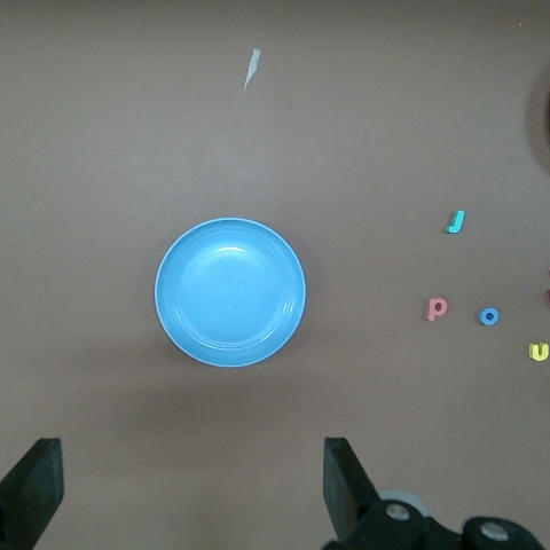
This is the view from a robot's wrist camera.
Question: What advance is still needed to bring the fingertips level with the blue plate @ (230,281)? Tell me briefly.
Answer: That'd be 0.438 m.

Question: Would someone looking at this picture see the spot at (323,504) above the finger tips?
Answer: No.

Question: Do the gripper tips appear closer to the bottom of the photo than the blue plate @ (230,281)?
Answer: Yes.

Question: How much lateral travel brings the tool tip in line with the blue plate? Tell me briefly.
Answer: Best guess: 0.021 m to the right.

